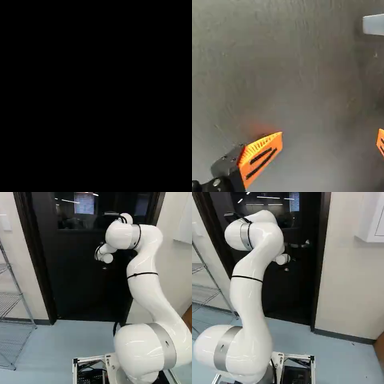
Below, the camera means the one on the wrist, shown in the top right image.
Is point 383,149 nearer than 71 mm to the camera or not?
No.
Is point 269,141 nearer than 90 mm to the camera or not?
No.
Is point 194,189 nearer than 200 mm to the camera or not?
Yes.
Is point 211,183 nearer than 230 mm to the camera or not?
Yes.
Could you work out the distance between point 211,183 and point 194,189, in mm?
12 mm.
